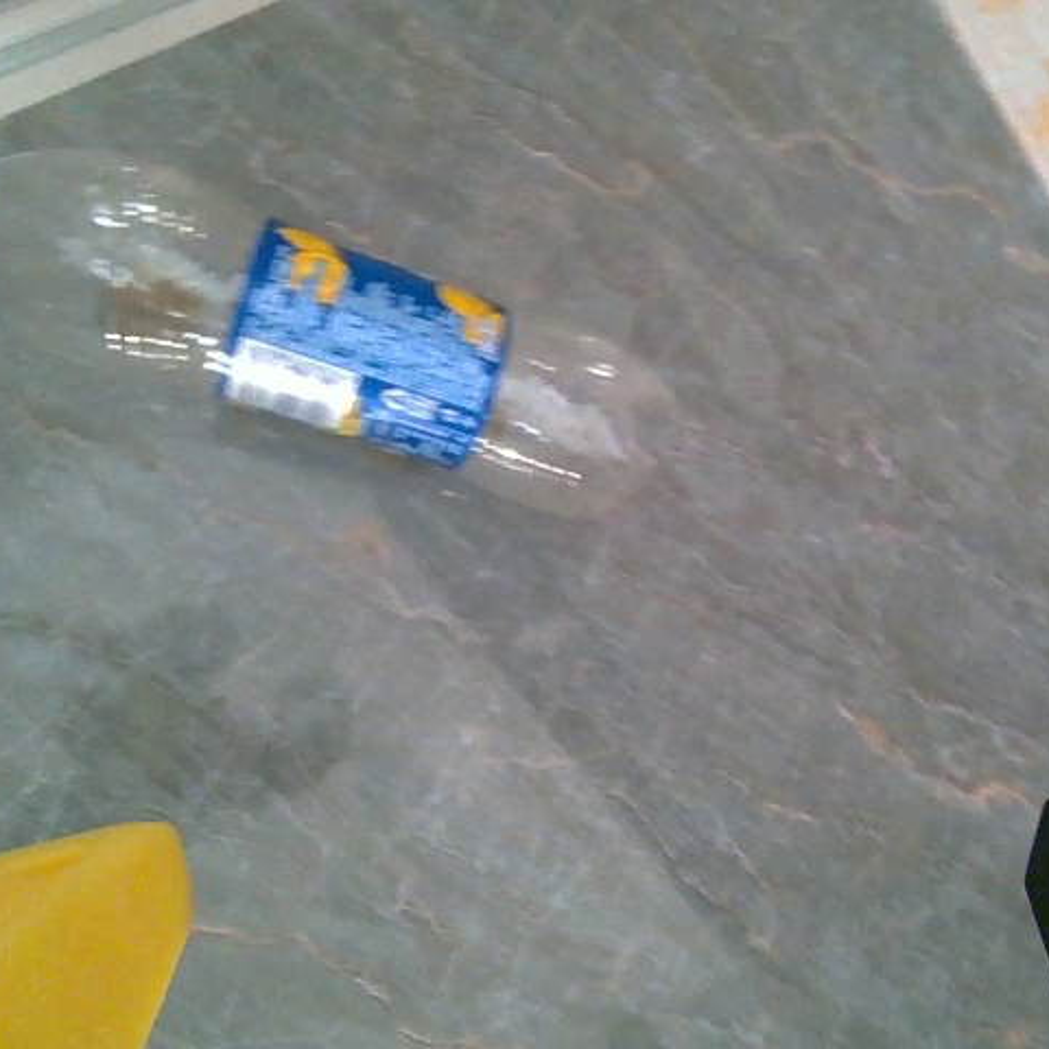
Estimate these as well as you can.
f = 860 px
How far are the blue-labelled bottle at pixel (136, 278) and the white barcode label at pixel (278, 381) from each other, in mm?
45 mm.
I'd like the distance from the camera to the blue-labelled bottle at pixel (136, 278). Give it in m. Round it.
0.23 m.
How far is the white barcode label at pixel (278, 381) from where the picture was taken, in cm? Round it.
25 cm.
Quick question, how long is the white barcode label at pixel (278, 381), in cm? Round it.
4 cm.
